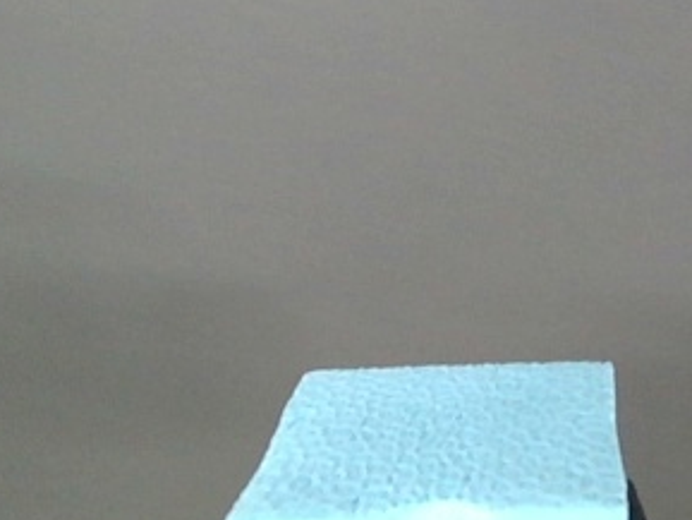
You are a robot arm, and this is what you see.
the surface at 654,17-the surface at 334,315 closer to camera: The surface at 654,17
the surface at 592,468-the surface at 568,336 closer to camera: The surface at 592,468
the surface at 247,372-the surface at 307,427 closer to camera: The surface at 307,427
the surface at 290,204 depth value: 421 millimetres
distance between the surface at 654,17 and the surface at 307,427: 276 millimetres
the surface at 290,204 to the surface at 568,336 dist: 136 millimetres
